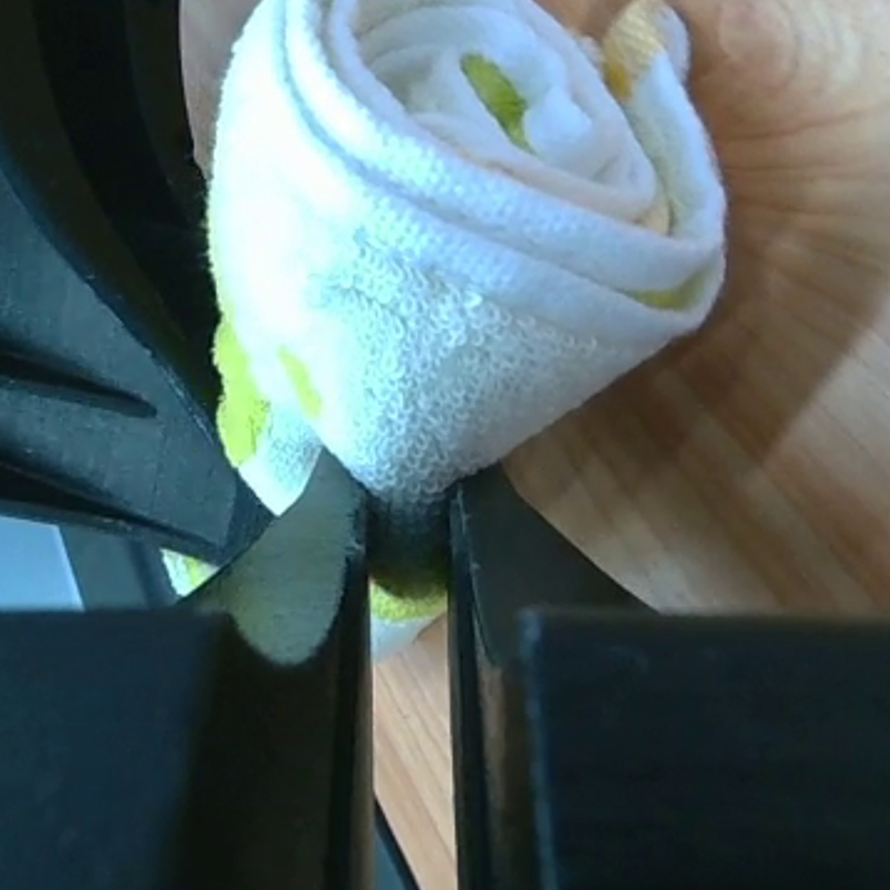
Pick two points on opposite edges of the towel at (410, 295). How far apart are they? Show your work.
Physical size ≈ 6.0 cm
Edge pixels: (220, 295), (717, 295)
Size in the image = 717 - 220 = 497 px
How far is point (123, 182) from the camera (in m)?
0.18
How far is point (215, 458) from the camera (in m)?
0.16
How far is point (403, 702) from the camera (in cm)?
18.9
